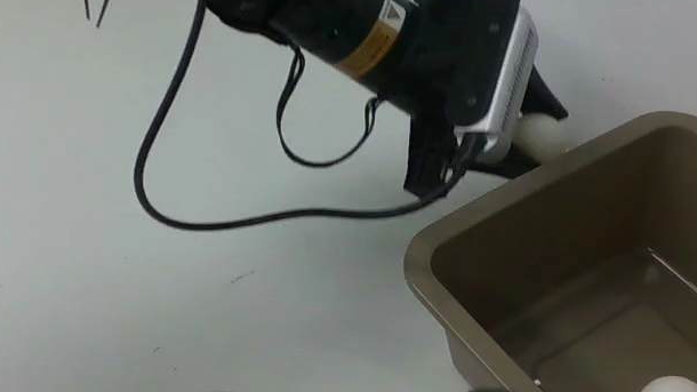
In terms of distance to the camera, which is greater: the surface at (x=111, y=14) or the surface at (x=605, y=159)? The surface at (x=111, y=14).
Give the depth of the surface at (x=427, y=135) relative to the camera. 60.3cm.
Work out how far the surface at (x=522, y=148) is from the camera's viewpoint. 66.3cm.
If you measured straight from the surface at (x=605, y=159) to the surface at (x=242, y=214) with a ruler, what would you get? 23.9cm.
I want to know how far the surface at (x=197, y=348) is from the camera. 62.3cm.
Could you estimate how far the surface at (x=242, y=214) is from the camera? 70.0cm.
